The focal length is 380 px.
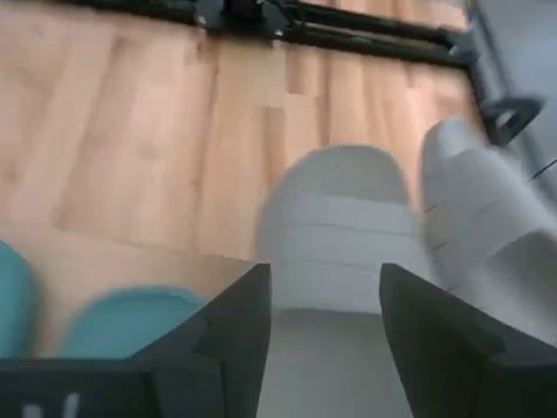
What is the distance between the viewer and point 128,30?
51.6cm

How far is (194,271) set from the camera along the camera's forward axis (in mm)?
227

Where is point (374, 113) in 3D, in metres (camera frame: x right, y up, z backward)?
(0.136, 0.135, -0.524)

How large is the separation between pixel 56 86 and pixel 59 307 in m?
0.349

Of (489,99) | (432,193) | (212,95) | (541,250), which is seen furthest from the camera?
(489,99)

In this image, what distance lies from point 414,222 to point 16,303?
8.30 inches

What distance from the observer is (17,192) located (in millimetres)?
388

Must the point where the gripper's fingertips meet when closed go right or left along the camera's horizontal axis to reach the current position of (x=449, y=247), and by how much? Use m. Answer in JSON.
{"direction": "right", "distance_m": 0.077}

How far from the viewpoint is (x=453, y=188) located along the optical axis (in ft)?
0.723

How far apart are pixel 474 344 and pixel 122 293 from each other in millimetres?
152

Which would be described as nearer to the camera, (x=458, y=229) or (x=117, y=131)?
(x=458, y=229)

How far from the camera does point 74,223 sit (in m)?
0.381

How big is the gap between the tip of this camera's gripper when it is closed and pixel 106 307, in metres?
0.105

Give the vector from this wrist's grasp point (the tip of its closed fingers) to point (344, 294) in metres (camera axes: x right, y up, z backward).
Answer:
(0.014, -0.020, -0.061)

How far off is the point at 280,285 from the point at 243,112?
35.3 cm

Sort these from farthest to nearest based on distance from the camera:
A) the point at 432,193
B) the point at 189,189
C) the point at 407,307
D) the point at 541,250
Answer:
the point at 189,189, the point at 432,193, the point at 541,250, the point at 407,307

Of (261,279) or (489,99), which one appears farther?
(489,99)

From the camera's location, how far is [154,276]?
0.731 ft

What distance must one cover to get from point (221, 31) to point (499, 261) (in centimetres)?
49.4

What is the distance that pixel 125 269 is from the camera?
222 millimetres

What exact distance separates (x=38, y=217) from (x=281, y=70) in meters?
0.351

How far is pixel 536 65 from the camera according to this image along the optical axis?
2144 millimetres

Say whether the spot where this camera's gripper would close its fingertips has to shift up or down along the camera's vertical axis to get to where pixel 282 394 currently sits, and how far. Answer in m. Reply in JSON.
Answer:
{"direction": "down", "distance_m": 0.071}

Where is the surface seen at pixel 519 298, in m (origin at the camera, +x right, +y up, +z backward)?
(0.126, -0.047, -0.188)

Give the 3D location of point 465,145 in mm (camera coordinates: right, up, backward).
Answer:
(123, 41, -240)

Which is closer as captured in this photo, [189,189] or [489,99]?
[189,189]

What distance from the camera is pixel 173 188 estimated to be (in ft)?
1.370
